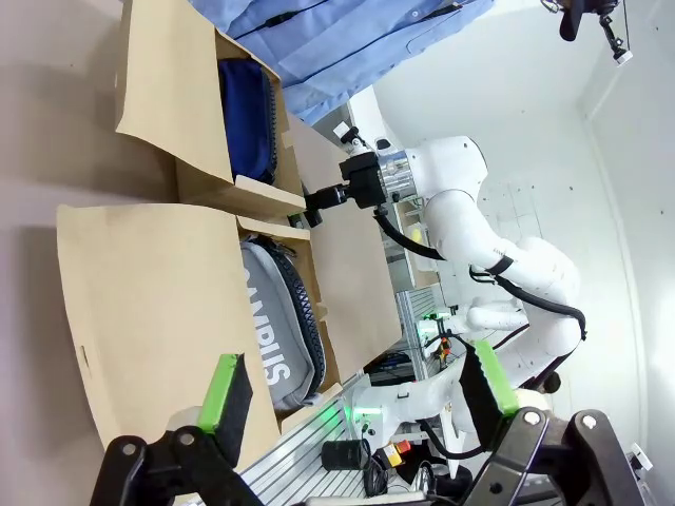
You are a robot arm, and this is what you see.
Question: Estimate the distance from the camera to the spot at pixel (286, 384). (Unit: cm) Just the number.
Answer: 43.8

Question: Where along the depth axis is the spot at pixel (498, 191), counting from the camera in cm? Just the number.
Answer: 315.1

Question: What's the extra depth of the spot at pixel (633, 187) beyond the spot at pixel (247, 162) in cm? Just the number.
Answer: 190.5

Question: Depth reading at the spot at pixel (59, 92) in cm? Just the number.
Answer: 28.7

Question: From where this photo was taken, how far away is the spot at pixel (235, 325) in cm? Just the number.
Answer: 35.7

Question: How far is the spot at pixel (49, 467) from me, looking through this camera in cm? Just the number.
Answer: 20.8

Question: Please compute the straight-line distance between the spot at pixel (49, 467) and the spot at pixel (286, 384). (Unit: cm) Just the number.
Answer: 28.6

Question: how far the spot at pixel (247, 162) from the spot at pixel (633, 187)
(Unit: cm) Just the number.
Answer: 320.9

